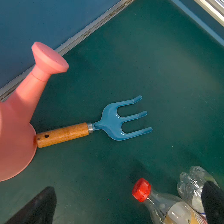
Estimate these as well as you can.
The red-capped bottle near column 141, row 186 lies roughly 14.2 cm from the fingertips.
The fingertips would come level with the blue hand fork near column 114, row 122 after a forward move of 16.9 cm.
